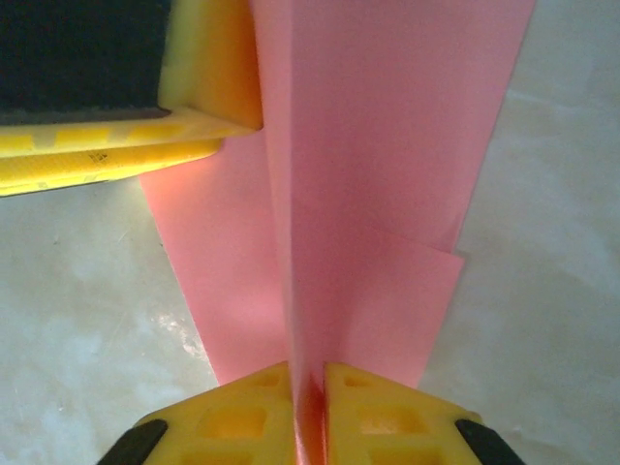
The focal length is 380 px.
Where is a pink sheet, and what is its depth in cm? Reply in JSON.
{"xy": [384, 91], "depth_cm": 9.7}
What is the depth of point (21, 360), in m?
0.124
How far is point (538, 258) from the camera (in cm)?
9.0
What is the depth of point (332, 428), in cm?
6.2
